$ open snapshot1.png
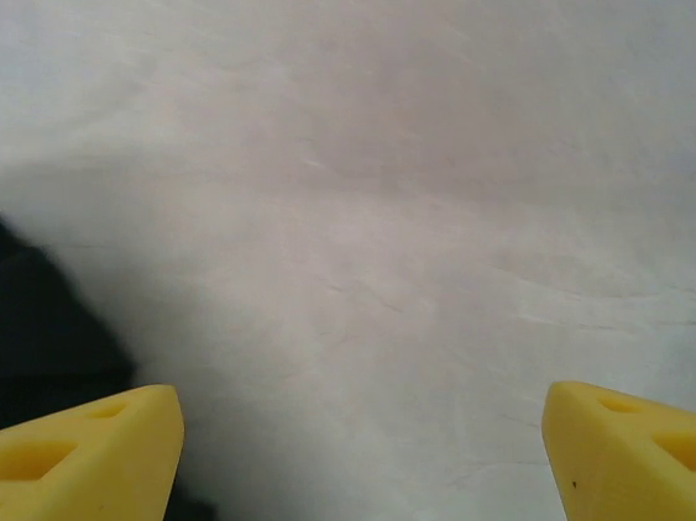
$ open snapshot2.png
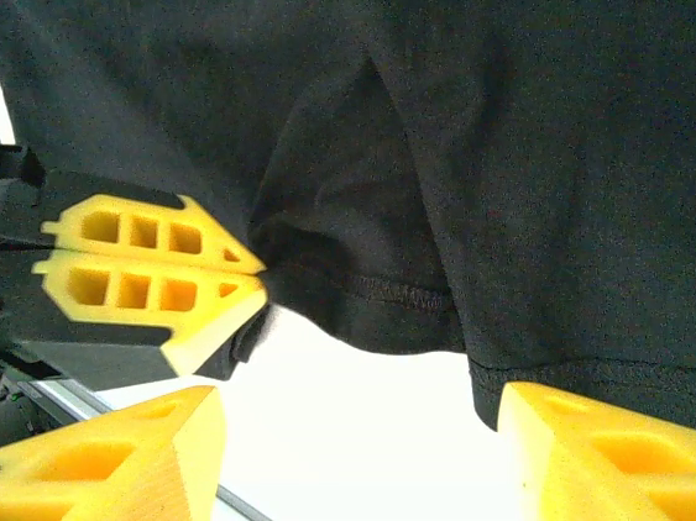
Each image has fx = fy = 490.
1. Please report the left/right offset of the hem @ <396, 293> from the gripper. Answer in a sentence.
The TCP must translate sideways to align with the hem @ <396, 293>, by 13 millimetres right.
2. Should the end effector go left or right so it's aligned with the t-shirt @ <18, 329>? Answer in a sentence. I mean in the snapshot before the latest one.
With respect to the fingers, the t-shirt @ <18, 329> is located on the left.
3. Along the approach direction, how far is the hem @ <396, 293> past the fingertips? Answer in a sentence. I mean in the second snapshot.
The axial distance from the jaws to the hem @ <396, 293> is 67 millimetres.
